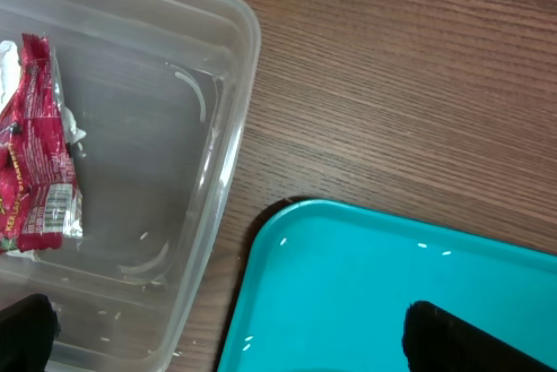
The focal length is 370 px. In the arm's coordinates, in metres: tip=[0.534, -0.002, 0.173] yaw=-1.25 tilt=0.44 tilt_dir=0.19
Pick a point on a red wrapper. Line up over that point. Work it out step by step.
Red wrapper: at (22, 196)
Where the gripper would land: (214, 226)
Error right in the image ≈ -0.118 m
Error up in the image ≈ 0.022 m
Image right, in the arm's axes = (cos(yaw), sin(yaw)) = (cos(-1.25), sin(-1.25)) = (0.315, -0.949)
Image up, in the arm's axes = (-sin(yaw), cos(yaw)) = (0.949, 0.315)
Move = error right × image right + error up × image up = -0.118 × (0.315, -0.949) + 0.022 × (0.949, 0.315) = (-0.016, 0.119) m
New position = tip + move = (0.534, -0.002) + (-0.016, 0.119) = (0.518, 0.117) m
Length of the move = √((-0.016)² + 0.119²) = 0.120 m
Lined up to begin with (within 0.02 m)? 0.120 ≥ 0.02, so no
